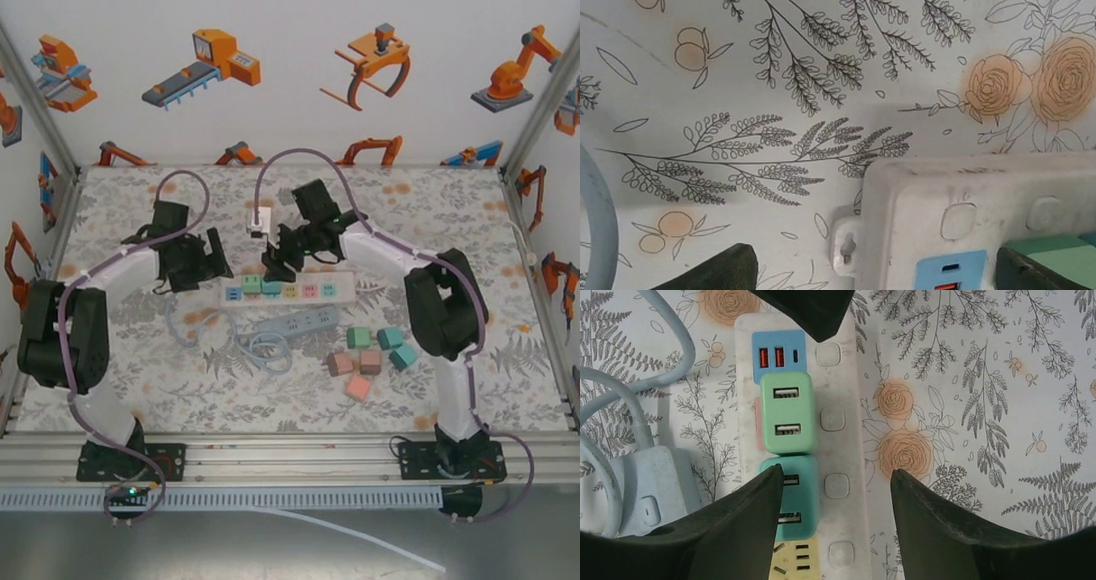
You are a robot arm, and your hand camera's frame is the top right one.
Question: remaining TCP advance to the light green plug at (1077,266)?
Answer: It's 1.0 cm.

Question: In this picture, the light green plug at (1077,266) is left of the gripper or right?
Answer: Right, as far as I can tell.

